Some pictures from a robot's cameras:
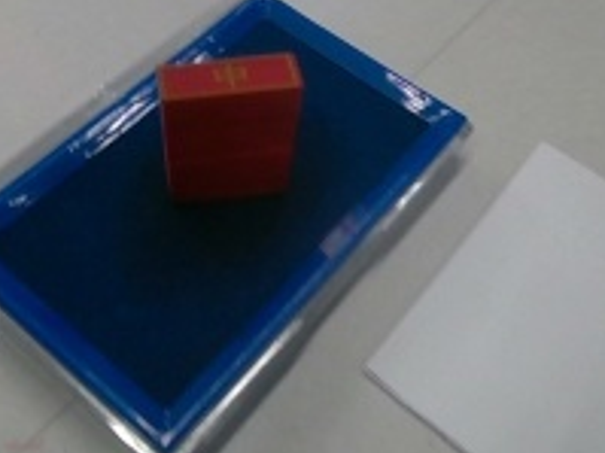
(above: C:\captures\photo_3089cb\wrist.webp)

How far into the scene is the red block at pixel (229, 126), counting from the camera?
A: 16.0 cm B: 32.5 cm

A

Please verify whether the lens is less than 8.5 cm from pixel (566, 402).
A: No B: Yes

A

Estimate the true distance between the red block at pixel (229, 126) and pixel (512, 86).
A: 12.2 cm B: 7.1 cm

A

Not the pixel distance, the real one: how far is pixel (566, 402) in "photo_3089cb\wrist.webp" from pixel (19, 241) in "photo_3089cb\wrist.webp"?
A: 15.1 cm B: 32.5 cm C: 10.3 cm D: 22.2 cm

A

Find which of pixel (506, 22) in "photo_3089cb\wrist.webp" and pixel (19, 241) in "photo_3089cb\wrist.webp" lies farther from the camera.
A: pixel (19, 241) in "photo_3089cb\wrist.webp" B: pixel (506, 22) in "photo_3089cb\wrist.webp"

B

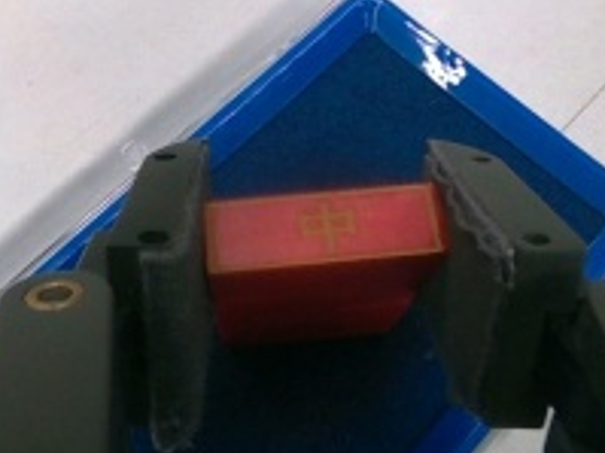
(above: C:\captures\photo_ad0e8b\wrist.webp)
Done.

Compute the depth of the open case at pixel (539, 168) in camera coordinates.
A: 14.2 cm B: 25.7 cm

A

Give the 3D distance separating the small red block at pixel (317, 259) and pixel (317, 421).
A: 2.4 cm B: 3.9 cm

B

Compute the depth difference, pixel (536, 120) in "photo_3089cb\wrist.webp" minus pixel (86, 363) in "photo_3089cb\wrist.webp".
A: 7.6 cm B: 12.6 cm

A

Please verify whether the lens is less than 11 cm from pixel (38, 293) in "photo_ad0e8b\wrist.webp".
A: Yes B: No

A

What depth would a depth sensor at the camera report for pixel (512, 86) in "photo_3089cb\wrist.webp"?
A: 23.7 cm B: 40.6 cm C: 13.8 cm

A

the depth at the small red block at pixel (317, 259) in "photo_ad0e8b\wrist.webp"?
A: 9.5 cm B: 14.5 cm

A

